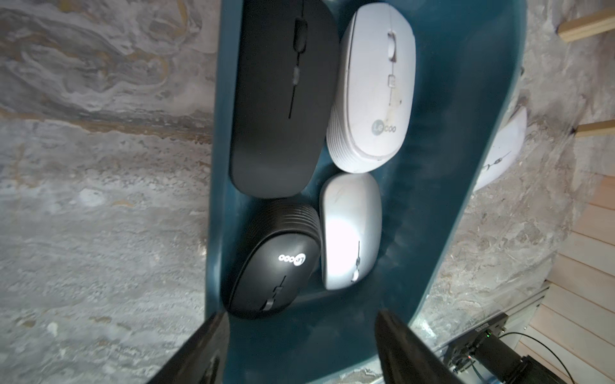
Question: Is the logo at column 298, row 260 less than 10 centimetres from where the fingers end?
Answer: Yep

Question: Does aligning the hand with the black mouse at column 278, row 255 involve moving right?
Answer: Nope

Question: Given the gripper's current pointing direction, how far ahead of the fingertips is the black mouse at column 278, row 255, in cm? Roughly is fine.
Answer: ~5 centimetres

